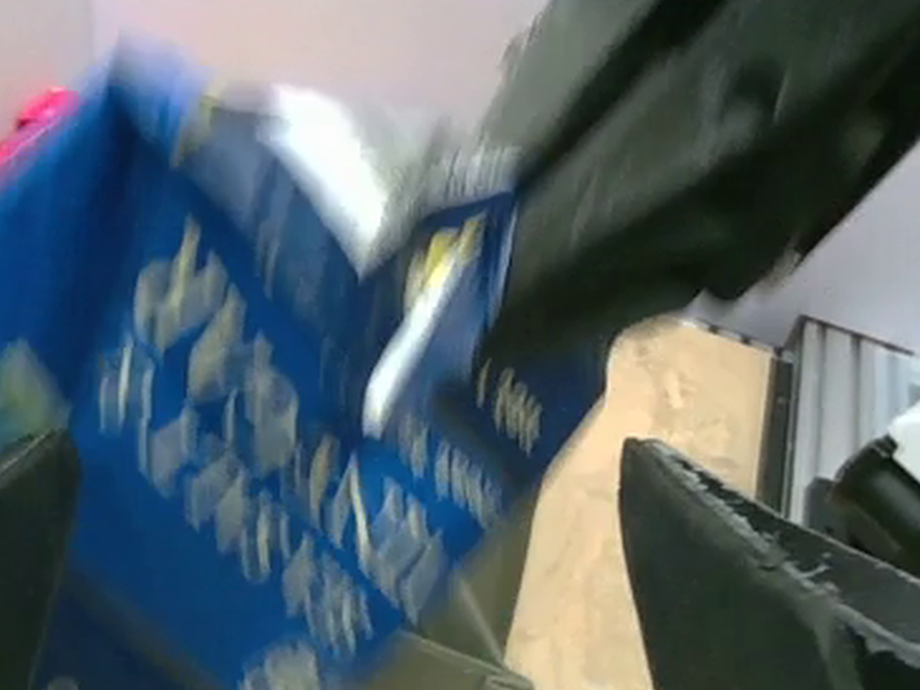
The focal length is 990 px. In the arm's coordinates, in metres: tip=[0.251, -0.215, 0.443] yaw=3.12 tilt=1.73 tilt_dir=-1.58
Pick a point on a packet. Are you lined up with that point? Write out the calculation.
Packet: at (230, 439)
Where the gripper would land, going straight down: (335, 534)
Offset right in the image ≈ -0.018 m
Offset up in the image ≈ 0.005 m
Image right, in the arm's axes = (cos(yaw), sin(yaw)) = (cos(3.12), sin(3.12)) = (-1.000, 0.022)
Image up, in the arm's axes = (-sin(yaw), cos(yaw)) = (-0.022, -1.000)
Move = offset right * image right + offset up * image up = -0.018 * (-1.000, 0.022) + 0.005 * (-0.022, -1.000) = (0.018, -0.005) m
Goal = tip + move = (0.251, -0.215) + (0.018, -0.005) = (0.269, -0.220) m
Distance to move = sqrt(0.018^2 + (-0.005)^2) = 0.019 m
Lined up (within 0.02 m)? 0.019 < 0.02, so yes
